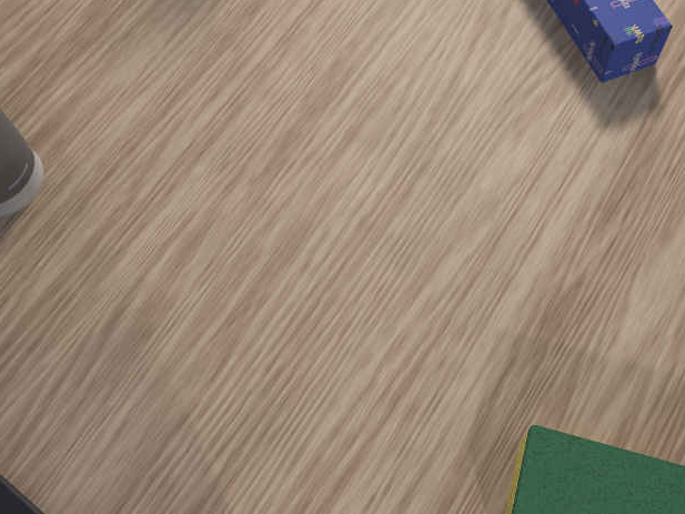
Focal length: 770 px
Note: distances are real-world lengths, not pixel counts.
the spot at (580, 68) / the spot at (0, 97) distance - 17 in
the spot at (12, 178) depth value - 20 in
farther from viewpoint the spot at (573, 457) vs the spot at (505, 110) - the spot at (505, 110)
